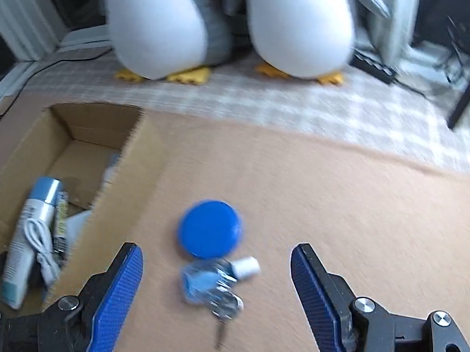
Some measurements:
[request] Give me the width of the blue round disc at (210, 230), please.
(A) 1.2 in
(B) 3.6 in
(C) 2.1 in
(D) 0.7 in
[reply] C
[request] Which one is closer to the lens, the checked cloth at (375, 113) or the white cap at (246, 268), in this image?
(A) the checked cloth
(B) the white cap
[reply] B
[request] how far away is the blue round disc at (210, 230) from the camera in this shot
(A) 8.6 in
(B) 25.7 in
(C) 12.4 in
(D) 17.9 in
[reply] A
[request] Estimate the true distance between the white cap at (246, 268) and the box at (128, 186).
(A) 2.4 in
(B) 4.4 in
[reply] B
